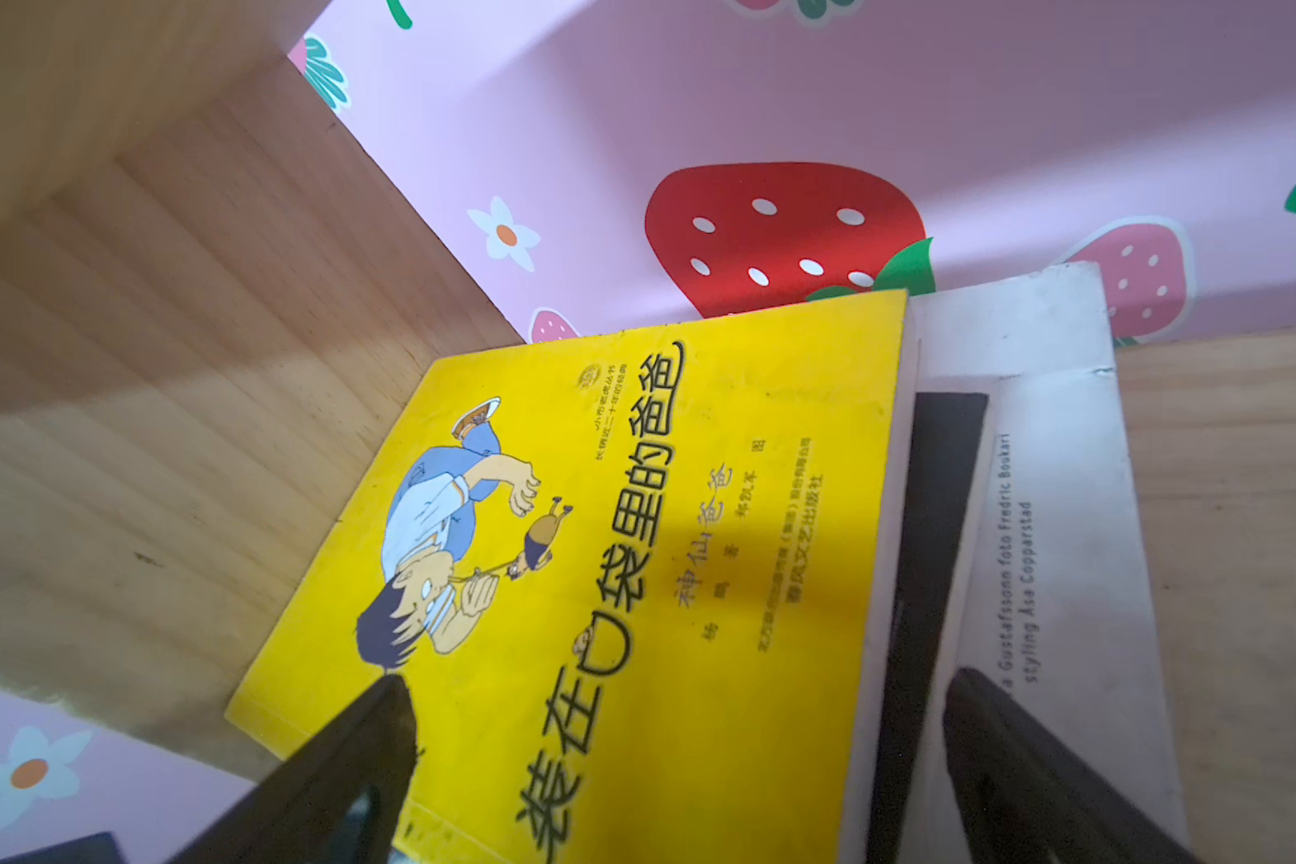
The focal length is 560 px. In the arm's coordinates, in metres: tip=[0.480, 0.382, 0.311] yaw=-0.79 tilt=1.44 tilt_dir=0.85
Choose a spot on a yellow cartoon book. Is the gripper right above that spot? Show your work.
Yellow cartoon book: pixel (606, 554)
Where the gripper would land: (721, 759)
Error right in the picture ≈ -0.024 m
Error up in the picture ≈ 0.048 m
Picture right, in the arm's axes = (cos(yaw), sin(yaw)) = (cos(-0.79), sin(-0.79)) = (0.704, -0.710)
Picture up, in the arm's axes = (-sin(yaw), cos(yaw)) = (0.710, 0.704)
Move = error right × picture right + error up × picture up = -0.024 × (0.704, -0.710) + 0.048 × (0.710, 0.704) = (0.017, 0.051) m
Target = tip + move = (0.480, 0.382) + (0.017, 0.051) = (0.497, 0.433) m
Distance to move = √(0.017² + 0.051²) = 0.054 m
Lined up (within 0.02 m)? 0.054 ≥ 0.02, so no
